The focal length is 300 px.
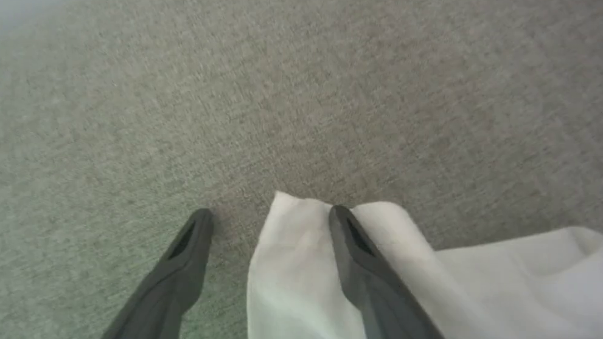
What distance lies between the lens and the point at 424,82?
12.2 centimetres

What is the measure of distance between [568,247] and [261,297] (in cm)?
10.6

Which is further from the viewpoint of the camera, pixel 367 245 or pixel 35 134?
pixel 35 134

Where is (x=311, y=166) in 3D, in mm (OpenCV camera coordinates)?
(4, -1, 115)

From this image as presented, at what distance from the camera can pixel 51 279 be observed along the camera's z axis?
107 millimetres

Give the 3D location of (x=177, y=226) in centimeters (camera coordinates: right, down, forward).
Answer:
(-4.6, 2.1, 11.0)

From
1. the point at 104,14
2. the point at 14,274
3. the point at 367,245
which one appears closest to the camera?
the point at 367,245

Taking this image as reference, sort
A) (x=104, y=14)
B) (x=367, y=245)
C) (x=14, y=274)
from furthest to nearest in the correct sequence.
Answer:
1. (x=104, y=14)
2. (x=14, y=274)
3. (x=367, y=245)

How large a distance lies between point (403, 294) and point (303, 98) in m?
0.081

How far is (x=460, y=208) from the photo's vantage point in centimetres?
11.0

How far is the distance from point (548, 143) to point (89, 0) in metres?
0.214

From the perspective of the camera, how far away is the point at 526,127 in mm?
116

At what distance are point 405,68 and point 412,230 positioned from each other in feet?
0.213

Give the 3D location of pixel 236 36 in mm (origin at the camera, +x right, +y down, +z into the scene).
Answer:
(-29, -59, 132)

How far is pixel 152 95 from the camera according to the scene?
0.414ft

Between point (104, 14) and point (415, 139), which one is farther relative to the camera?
point (104, 14)

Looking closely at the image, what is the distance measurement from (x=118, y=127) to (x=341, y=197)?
9.7cm

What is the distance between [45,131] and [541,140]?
7.96 inches

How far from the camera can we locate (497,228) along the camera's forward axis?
0.107 meters

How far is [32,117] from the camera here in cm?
12.6

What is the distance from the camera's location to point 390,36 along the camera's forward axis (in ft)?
0.421

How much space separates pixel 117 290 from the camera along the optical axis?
105 mm

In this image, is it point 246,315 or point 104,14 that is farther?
point 104,14
